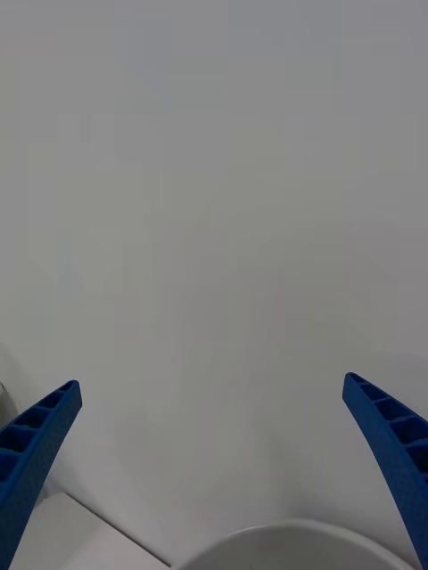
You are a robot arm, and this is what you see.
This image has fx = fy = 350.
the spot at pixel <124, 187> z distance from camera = 31.0 cm
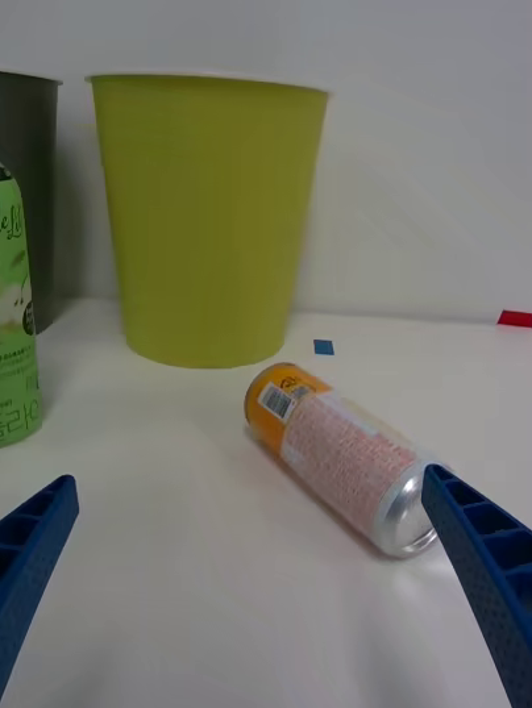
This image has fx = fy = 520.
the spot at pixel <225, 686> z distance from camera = 19.8 cm
